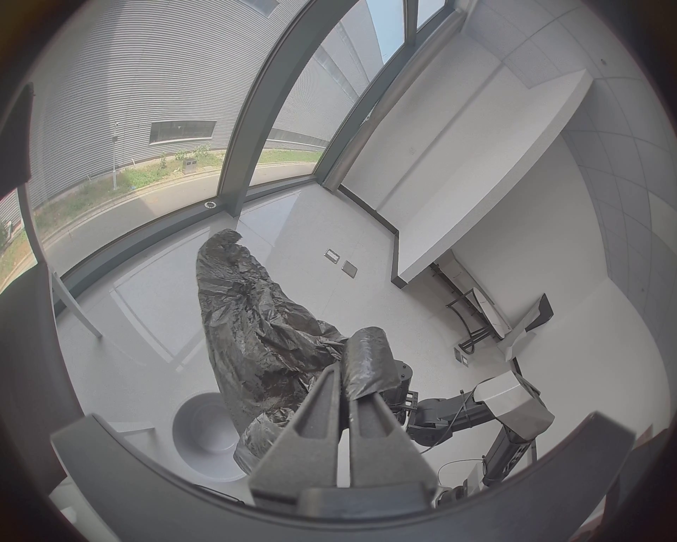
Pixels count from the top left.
**Question:** Estimate depth: point <443, 174>.
[A] 200 centimetres
[B] 102 centimetres
**Answer:** [A] 200 centimetres

**Question:** What's the camera's distance to point <188, 320>?
[A] 30 centimetres
[B] 108 centimetres
[C] 57 centimetres
[D] 16 centimetres
**Answer:** [C] 57 centimetres

**Question:** In this image, which is closer: point <354, 302> or point <291, 204>?
[A] point <354, 302>
[B] point <291, 204>
**Answer:** [A] point <354, 302>

**Question:** Looking at this photo, would you say point <457, 375> is nearer to the camera than point <338, 204>?
[A] No
[B] Yes
**Answer:** [B] Yes

